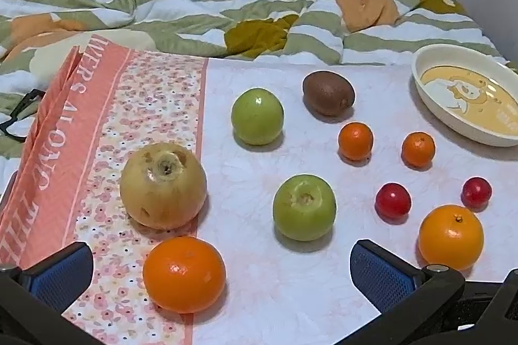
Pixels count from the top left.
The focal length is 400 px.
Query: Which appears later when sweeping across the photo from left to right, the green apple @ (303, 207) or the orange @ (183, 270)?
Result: The green apple.
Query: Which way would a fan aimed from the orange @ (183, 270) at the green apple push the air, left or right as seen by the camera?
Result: Right.
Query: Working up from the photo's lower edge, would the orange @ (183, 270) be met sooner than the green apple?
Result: Yes.
